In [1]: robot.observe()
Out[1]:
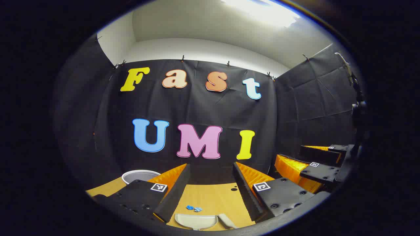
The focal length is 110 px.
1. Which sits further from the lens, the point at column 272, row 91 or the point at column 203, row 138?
The point at column 272, row 91
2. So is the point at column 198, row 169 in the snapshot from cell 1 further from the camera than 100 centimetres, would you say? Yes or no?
No
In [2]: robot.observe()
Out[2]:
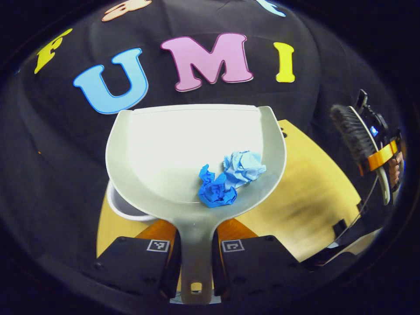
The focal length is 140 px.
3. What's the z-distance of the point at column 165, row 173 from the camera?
14.2 centimetres
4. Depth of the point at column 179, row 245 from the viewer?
8.0 centimetres
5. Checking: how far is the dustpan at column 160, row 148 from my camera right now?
14.7 centimetres
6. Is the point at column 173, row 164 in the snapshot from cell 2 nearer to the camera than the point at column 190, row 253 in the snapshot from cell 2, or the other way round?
The point at column 190, row 253 in the snapshot from cell 2
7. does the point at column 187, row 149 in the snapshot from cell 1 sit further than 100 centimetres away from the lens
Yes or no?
No
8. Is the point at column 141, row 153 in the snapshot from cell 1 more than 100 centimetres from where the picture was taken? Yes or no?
No
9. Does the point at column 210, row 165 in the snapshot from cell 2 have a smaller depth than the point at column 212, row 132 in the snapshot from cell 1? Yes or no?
Yes
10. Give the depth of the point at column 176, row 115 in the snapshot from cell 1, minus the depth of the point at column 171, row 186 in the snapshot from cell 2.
49.0 centimetres
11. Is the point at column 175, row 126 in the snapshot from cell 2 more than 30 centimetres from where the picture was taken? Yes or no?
No
